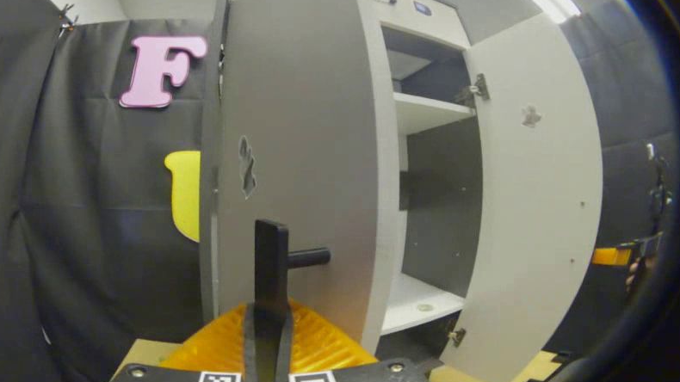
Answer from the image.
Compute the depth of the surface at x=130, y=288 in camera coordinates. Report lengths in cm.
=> 50.8 centimeters
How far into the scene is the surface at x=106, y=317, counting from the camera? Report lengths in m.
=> 0.465 meters
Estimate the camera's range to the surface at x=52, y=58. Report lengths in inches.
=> 14.3 inches
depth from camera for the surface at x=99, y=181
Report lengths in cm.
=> 47.5 centimeters
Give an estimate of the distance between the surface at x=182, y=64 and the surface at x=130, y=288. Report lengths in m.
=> 0.693 meters
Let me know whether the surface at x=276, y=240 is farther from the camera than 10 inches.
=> no
